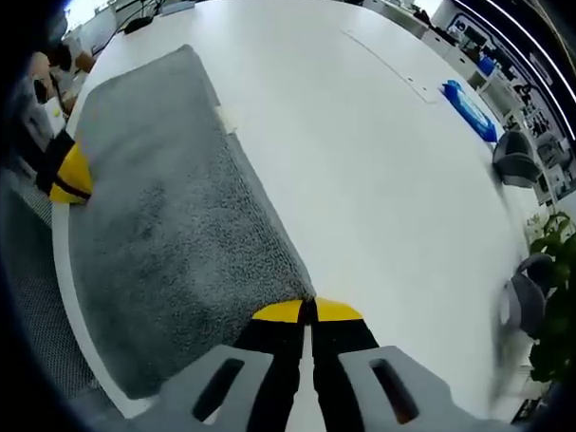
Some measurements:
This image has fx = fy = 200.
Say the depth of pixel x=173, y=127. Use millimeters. 140
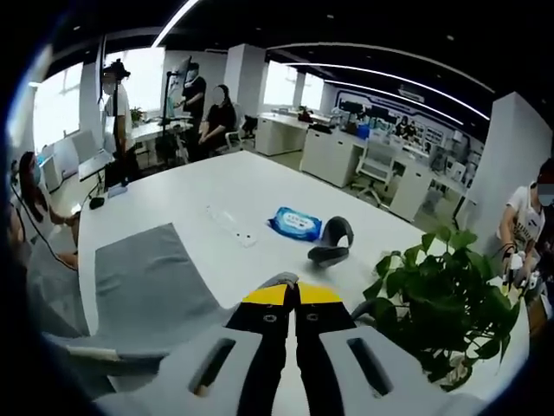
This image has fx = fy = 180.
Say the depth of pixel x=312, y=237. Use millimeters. 585
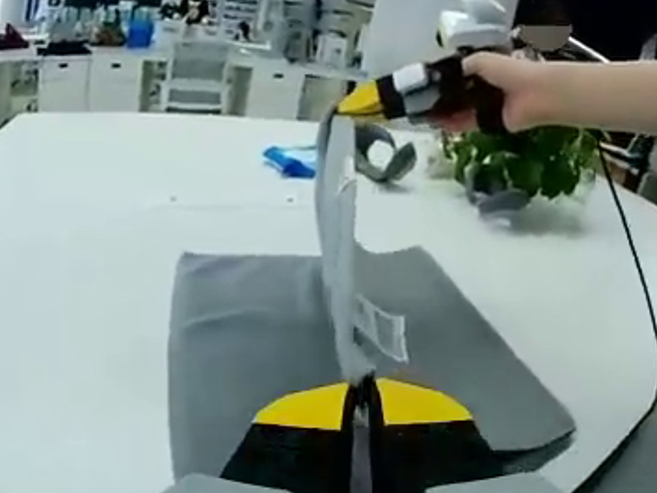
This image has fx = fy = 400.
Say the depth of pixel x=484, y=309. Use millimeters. 487
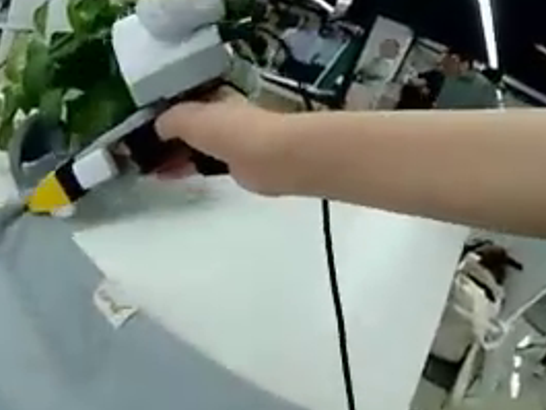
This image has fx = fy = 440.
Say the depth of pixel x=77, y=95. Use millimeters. 523
